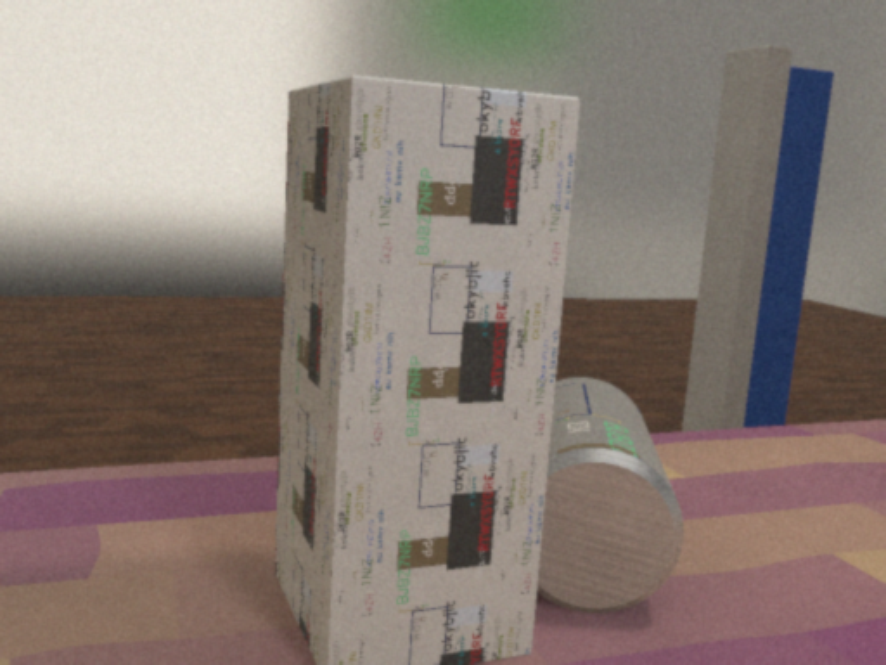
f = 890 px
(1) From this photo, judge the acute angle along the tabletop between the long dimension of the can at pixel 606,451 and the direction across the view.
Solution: Roughly 84 degrees
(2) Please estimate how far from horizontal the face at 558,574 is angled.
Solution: Roughly 90 degrees
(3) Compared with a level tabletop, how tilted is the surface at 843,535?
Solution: Roughly 0 degrees
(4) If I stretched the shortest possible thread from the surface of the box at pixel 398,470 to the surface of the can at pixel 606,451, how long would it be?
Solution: Roughly 0.2 inches
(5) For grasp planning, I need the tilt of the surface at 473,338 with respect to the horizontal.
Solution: Roughly 90 degrees
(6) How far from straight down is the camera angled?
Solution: Roughly 79 degrees
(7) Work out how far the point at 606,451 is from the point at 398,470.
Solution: Roughly 3.6 inches
